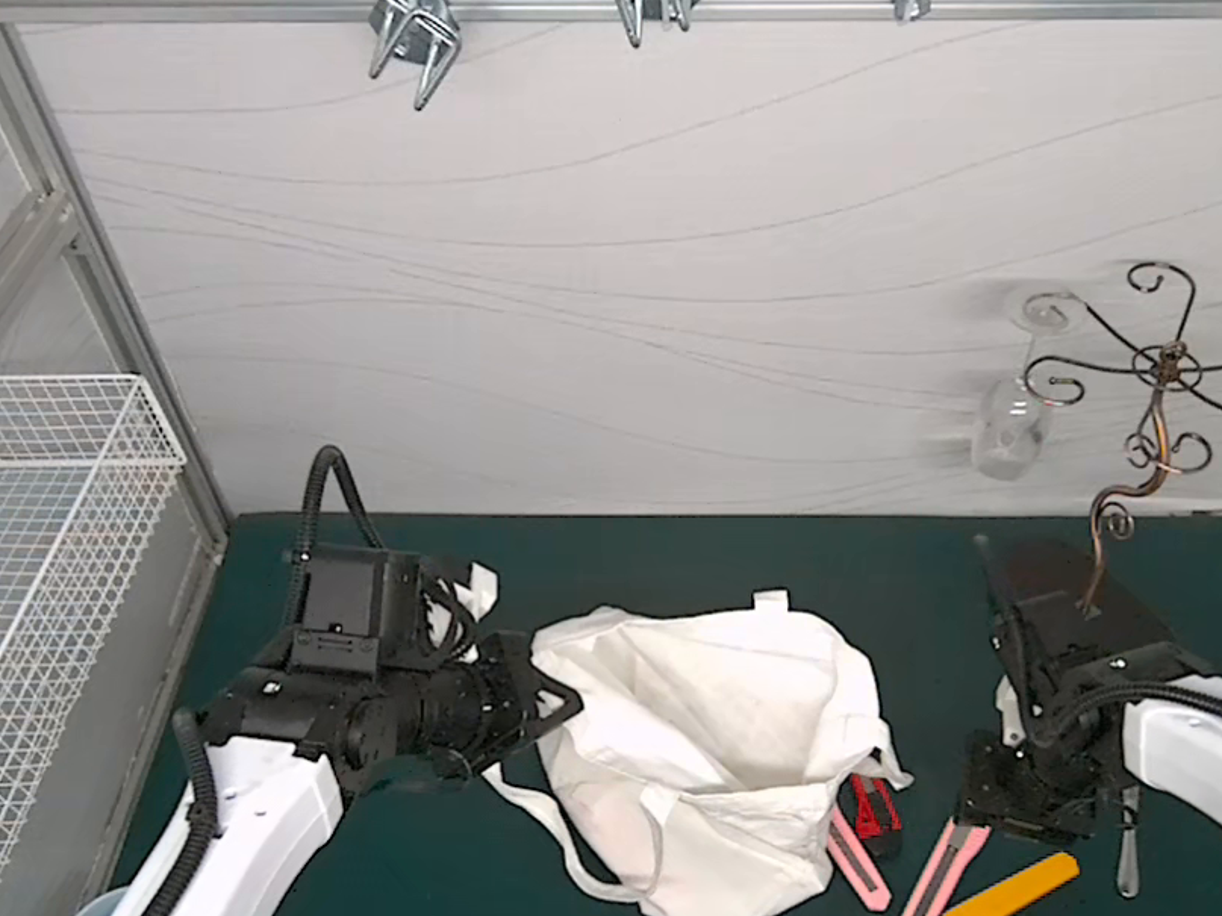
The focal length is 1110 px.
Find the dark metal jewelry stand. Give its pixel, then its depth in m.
(1160, 359), 0.908 m
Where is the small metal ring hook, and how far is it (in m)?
(910, 5), 0.800 m
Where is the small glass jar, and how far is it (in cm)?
(1018, 415), 100.6 cm
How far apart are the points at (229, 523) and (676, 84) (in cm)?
70.5
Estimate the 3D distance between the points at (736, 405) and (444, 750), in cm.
58.5
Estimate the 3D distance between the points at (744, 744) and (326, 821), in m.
0.470
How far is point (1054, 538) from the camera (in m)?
1.086
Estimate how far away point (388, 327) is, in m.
1.080
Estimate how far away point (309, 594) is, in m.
0.629
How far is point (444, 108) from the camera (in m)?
0.744
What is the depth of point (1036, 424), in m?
1.027
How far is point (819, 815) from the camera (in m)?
0.783
